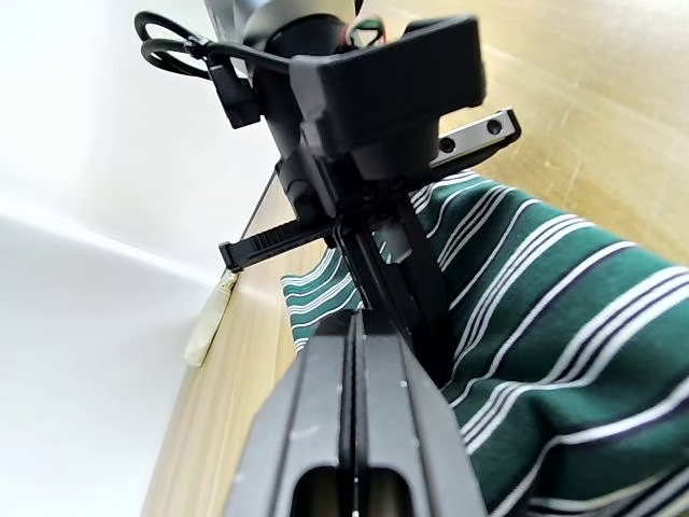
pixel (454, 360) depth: 15.0 cm
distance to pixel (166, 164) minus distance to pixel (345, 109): 64.1 cm
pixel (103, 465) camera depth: 58.7 cm
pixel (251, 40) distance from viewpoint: 15.1 cm
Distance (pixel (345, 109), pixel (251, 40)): 9.9 cm
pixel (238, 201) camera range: 81.6 cm
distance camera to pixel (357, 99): 8.9 cm
